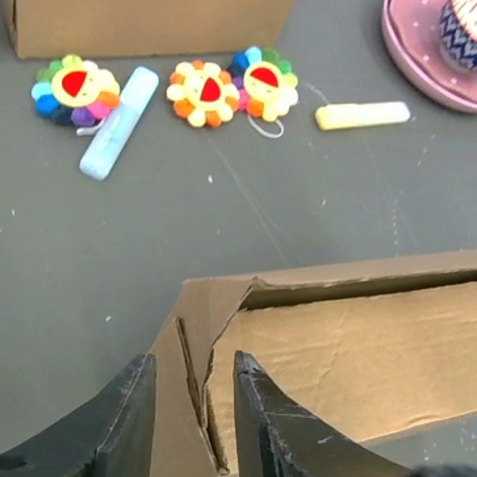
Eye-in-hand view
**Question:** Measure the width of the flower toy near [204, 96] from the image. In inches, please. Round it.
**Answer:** About 3 inches

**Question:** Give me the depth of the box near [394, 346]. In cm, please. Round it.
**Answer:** About 22 centimetres

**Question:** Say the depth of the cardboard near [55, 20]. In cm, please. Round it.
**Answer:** About 41 centimetres

